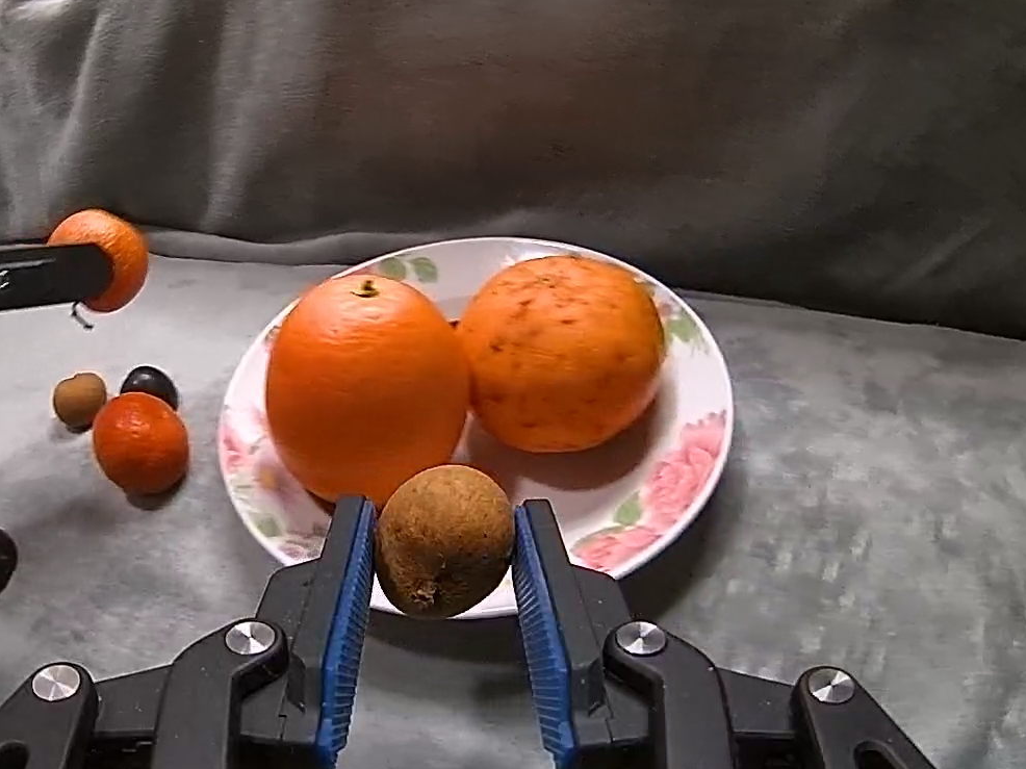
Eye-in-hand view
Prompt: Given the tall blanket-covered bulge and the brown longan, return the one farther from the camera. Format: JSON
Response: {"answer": "tall blanket-covered bulge"}

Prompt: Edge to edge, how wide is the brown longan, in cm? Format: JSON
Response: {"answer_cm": 2.4}

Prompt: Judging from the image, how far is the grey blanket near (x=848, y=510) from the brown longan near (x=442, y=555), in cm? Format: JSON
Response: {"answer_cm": 16.5}

